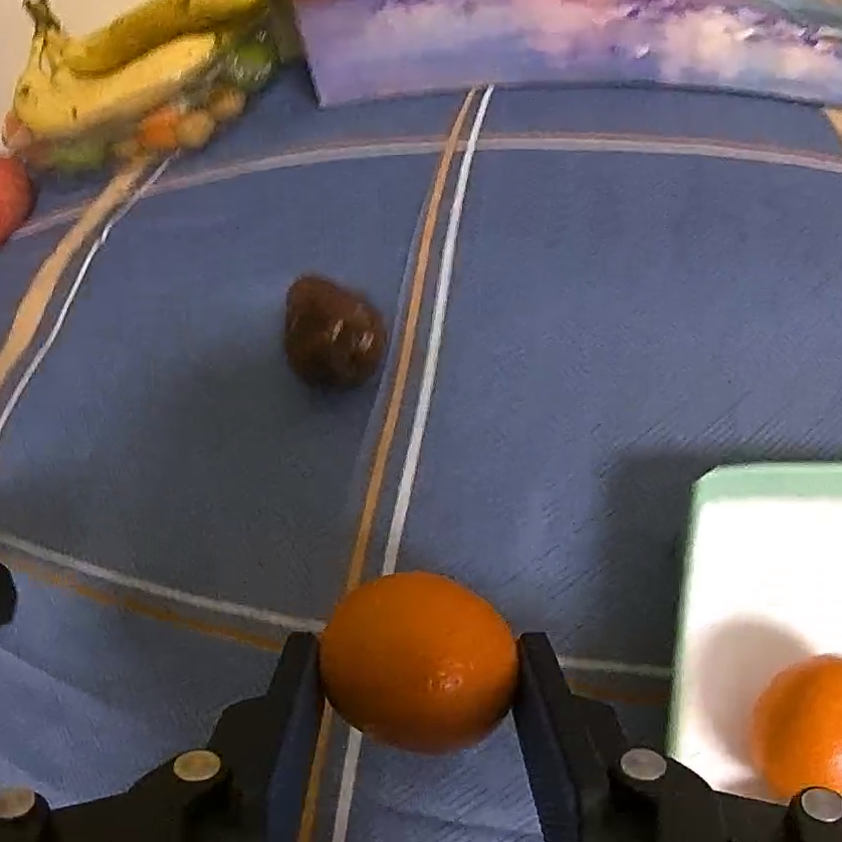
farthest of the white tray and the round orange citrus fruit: the white tray
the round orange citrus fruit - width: 3.5 centimetres
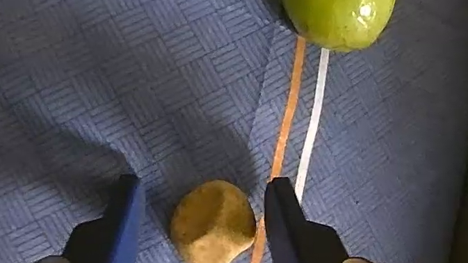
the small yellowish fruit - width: 2.5 centimetres
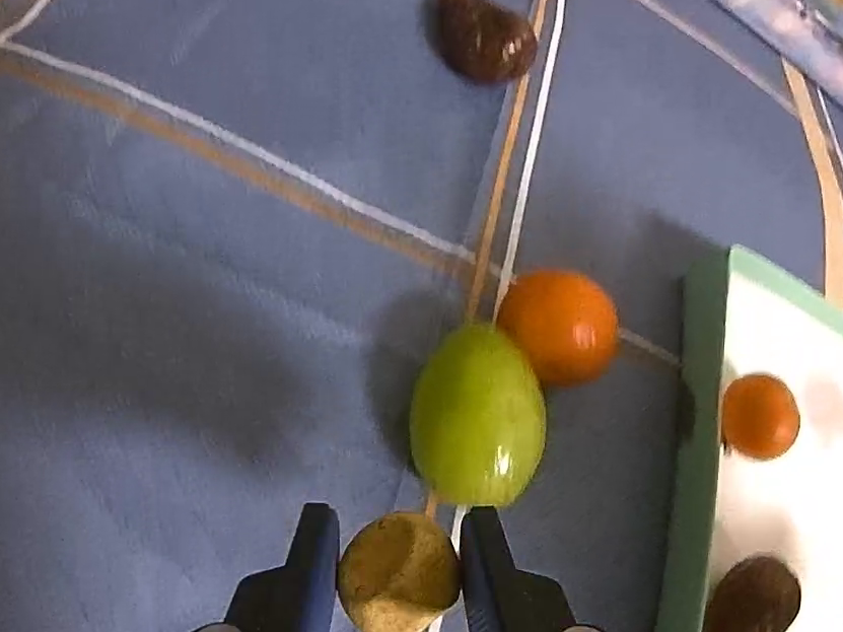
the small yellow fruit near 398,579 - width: 2.4 centimetres
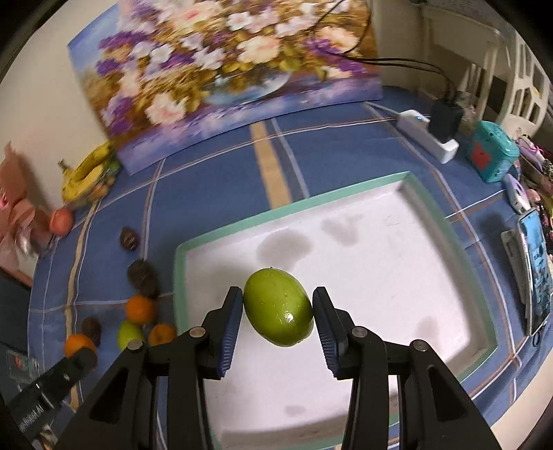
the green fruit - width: 3.6 centimetres
